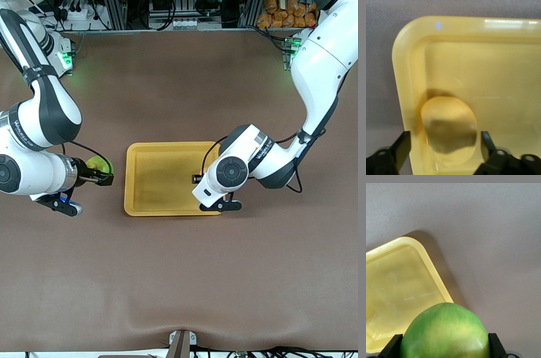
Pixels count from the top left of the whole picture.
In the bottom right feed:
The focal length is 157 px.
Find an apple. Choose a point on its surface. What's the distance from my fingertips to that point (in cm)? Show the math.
Where the fingertips would meet: pixel (445, 338), depth ≈ 16.4 cm
Apple: pixel (445, 341), depth ≈ 11.8 cm
Ahead = object depth - fingertip depth = 11.8 - 16.4 = -4.6 cm
Right of the fingertips ≈ 0.3 cm
Down from the fingertips ≈ -1.4 cm
Distance = √(ahead² + right² + down²) = √((-4.6)² + 0.3² + (-1.4)²) = 4.8 cm
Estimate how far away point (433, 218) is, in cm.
28.0
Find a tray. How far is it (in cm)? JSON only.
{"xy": [386, 284], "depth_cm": 35.9}
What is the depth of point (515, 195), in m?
0.253
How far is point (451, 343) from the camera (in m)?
0.118
